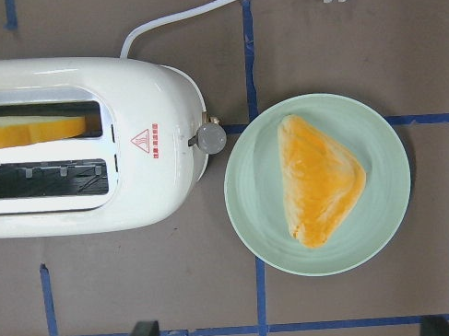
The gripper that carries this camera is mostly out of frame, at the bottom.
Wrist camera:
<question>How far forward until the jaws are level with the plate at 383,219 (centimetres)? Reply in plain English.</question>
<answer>Along the tool axis, the plate at 383,219 sits beyond the tool tip by 31.6 centimetres.</answer>
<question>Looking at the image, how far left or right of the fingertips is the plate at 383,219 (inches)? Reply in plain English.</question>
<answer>The TCP must translate sideways to align with the plate at 383,219, by 5.1 inches right.</answer>
